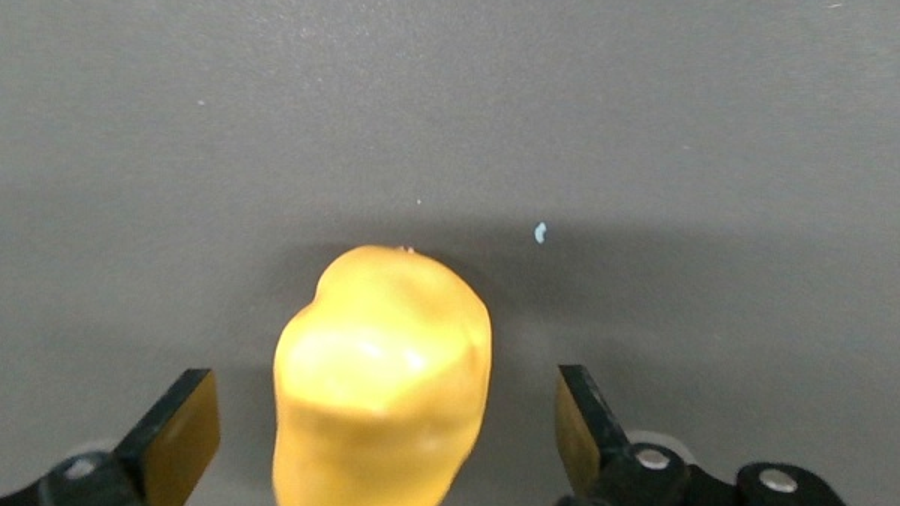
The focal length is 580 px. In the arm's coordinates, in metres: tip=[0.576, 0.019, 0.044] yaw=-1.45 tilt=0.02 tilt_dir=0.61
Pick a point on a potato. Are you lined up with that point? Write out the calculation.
Potato: at (384, 403)
Where the gripper would land: (388, 405)
Gap right in the image ~ 0.001 m
Gap up in the image ~ 0.006 m
Image right, in the arm's axes = (cos(yaw), sin(yaw)) = (cos(-1.45), sin(-1.45)) = (0.121, -0.993)
Image up, in the arm's axes = (-sin(yaw), cos(yaw)) = (0.993, 0.121)
Move = gap right * image right + gap up * image up = 0.001 * (0.121, -0.993) + 0.006 * (0.993, 0.121) = (0.006, 0.000) m
Target = tip + move = (0.576, 0.019) + (0.006, 0.000) = (0.582, 0.019) m
Distance to move = sqrt(0.006**2 + 0.000**2) = 0.006 m
Lined up (within 0.02 m)? 0.006 < 0.02, so yes
